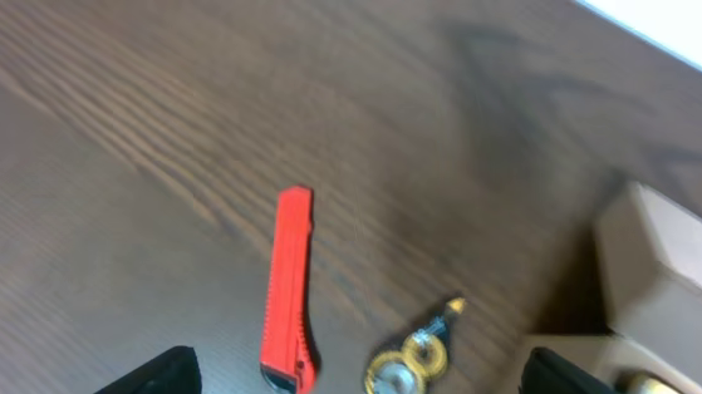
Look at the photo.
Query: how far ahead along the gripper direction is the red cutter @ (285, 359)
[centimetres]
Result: Approx. 13.3 centimeters.
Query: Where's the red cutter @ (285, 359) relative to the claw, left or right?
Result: Left.
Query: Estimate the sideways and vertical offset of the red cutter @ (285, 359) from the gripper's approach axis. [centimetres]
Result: 4.7 centimeters left / 12.6 centimeters down.
